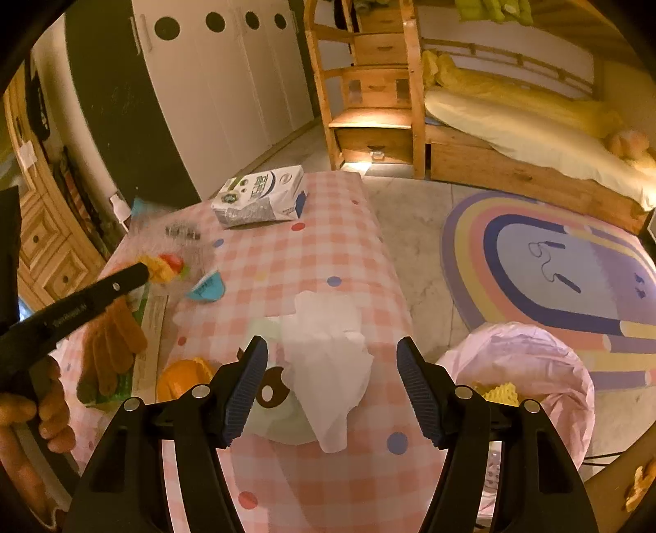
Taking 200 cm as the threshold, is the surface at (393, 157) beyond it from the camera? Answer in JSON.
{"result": false}
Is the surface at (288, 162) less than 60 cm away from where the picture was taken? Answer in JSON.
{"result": false}
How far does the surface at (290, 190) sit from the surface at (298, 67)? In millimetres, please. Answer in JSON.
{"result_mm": 2187}
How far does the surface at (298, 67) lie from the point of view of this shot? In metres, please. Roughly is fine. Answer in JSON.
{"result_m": 1.58}
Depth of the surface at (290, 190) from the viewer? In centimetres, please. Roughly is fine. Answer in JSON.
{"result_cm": 25}
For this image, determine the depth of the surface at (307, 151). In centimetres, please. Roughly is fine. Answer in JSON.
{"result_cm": 158}
